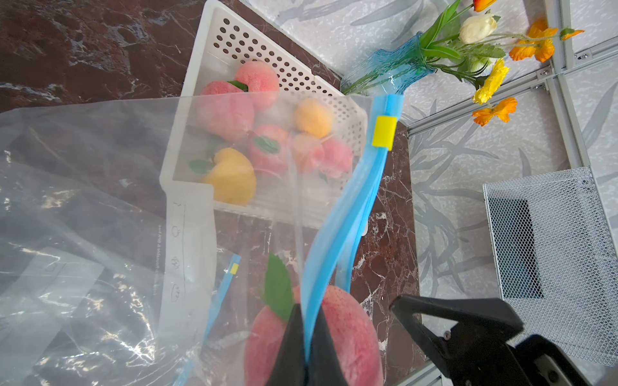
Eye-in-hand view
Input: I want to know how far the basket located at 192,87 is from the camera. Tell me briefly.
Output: Close to 252 millimetres.
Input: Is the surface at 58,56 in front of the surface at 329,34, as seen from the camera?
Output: Yes
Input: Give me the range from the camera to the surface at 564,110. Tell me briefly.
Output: 544 millimetres.
